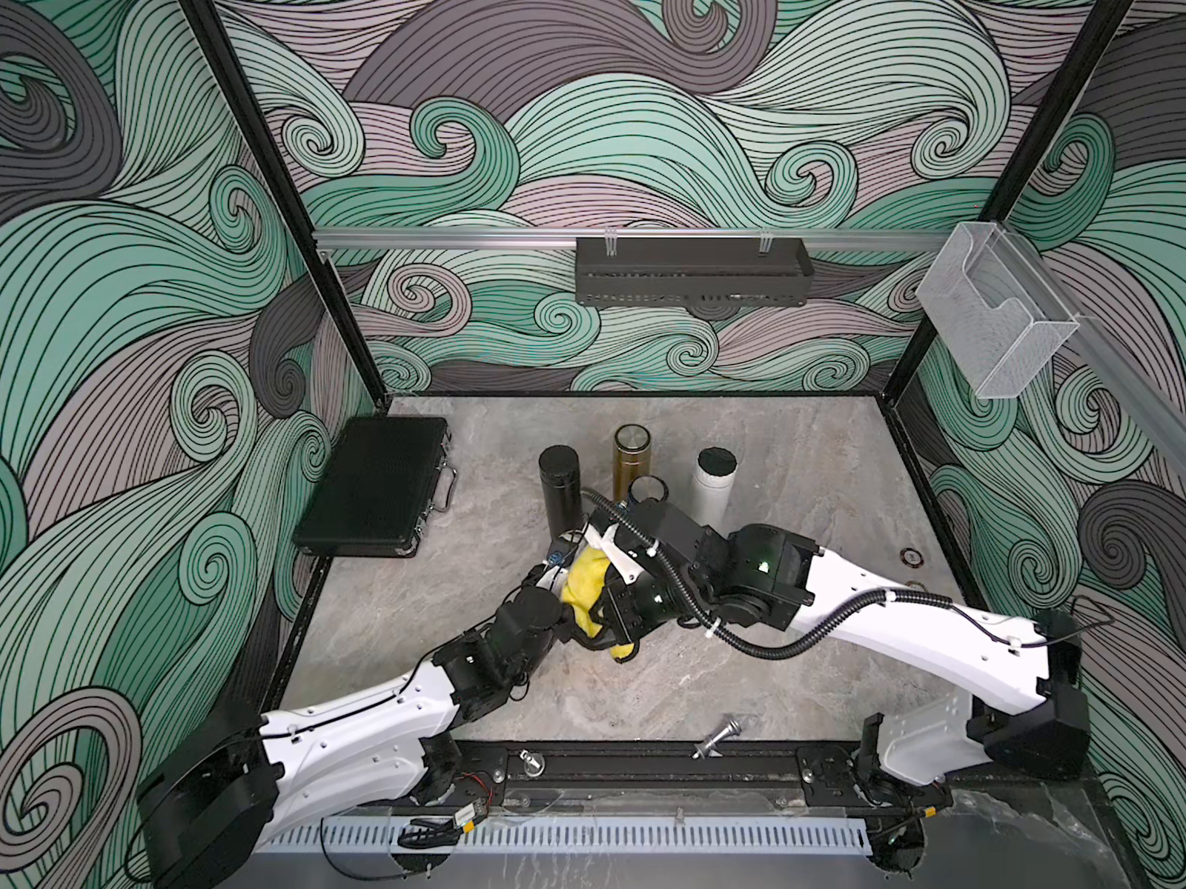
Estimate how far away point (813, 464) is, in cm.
111.9
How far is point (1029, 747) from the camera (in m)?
0.431
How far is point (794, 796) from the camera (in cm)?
73.7
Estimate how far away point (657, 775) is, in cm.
76.3
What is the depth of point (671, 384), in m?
1.265
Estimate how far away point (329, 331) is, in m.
1.078
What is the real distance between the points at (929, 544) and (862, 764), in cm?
47.7
